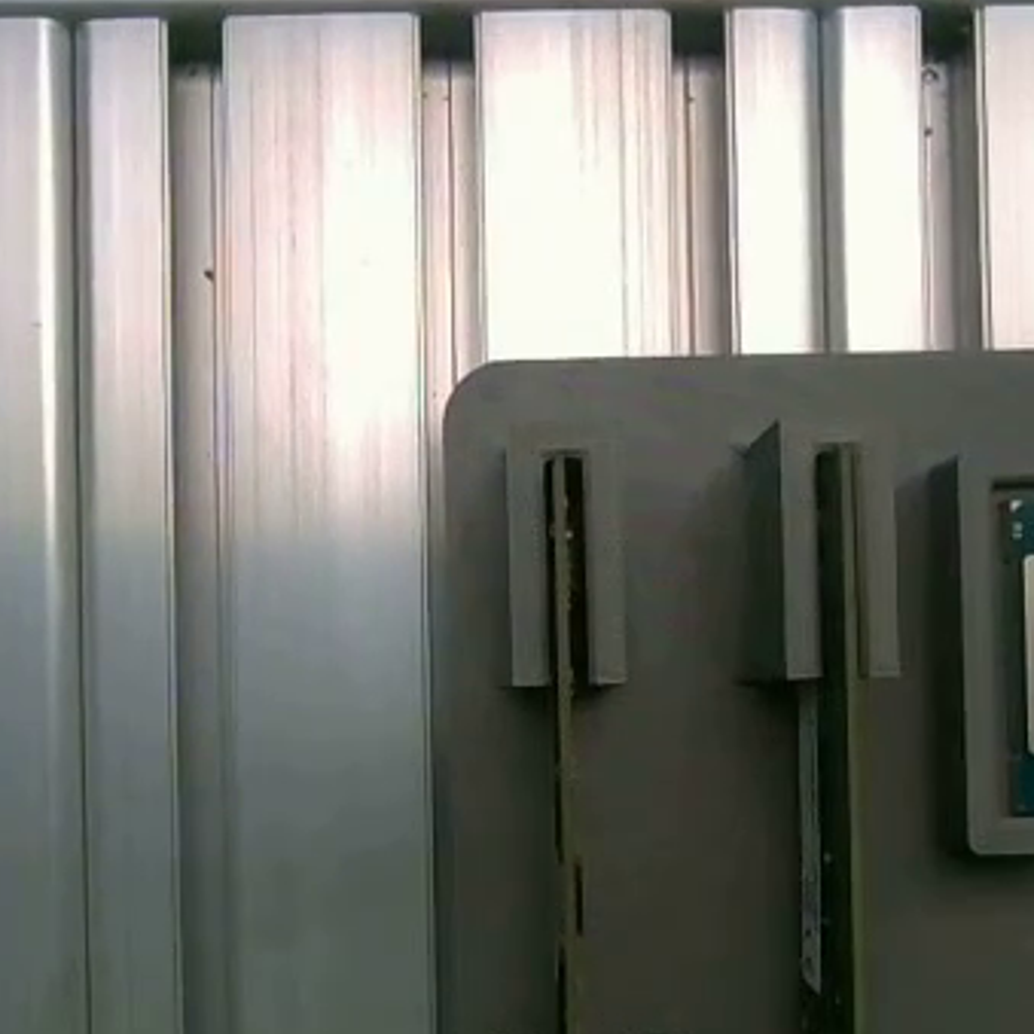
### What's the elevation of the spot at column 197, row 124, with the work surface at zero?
Measured up from the work surface, the spot at column 197, row 124 is at 0.0 in.

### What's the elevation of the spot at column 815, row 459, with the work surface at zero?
Measured up from the work surface, the spot at column 815, row 459 is at 1.1 in.

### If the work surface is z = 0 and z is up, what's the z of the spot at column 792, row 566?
Measured up from the work surface, the spot at column 792, row 566 is at 1.1 in.

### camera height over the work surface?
The camera is 7.4 in above the work surface.

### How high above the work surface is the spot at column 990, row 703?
The spot at column 990, row 703 is 0.7 in above the work surface.

